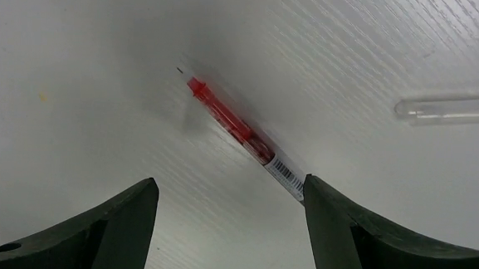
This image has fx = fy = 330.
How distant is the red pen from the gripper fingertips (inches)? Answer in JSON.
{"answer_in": 1.2}

